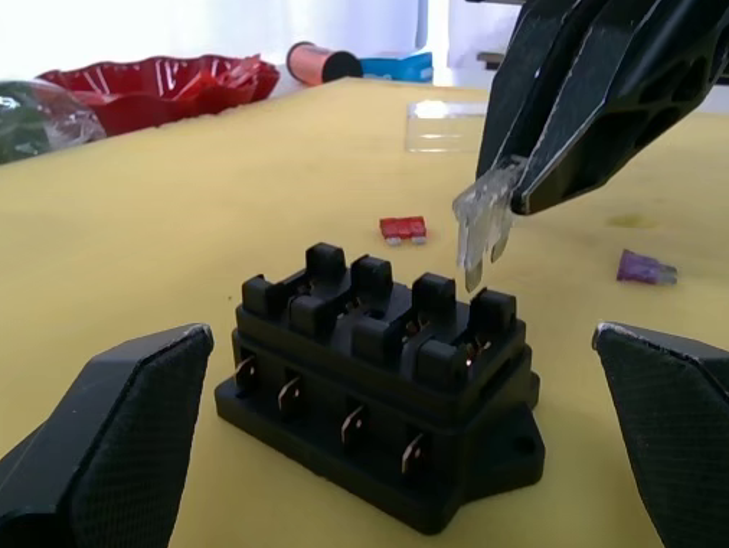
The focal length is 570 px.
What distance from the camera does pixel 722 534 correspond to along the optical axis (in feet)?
0.223

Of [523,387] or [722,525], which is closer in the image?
[722,525]

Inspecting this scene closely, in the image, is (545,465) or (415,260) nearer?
(545,465)

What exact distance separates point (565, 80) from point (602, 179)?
0.74 inches

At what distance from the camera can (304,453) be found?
12.7 centimetres

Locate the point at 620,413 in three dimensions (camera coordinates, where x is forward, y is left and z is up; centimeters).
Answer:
(9.6, -4.3, -2.3)

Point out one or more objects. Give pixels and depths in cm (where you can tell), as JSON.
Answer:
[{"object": "grey fuse", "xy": [484, 222], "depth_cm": 10.0}, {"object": "red fuse", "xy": [401, 230], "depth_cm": 23.8}, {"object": "fuse box", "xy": [381, 397], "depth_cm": 11.8}, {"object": "clear cover", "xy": [445, 126]}, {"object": "purplish fuse", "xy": [646, 267], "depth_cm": 20.8}]

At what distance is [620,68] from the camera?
0.090 m

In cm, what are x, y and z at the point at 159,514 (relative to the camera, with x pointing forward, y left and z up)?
(7.4, 2.8, -3.2)

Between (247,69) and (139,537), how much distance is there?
22.31 inches

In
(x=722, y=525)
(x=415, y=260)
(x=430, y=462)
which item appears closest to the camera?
(x=722, y=525)

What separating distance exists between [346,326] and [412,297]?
17 millimetres

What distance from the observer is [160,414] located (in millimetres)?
76

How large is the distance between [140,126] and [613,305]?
15.82 inches

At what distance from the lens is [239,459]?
133 mm

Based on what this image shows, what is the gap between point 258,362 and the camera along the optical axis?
0.139 metres

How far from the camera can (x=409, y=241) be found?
0.239 m

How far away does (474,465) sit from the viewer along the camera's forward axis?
11.7cm
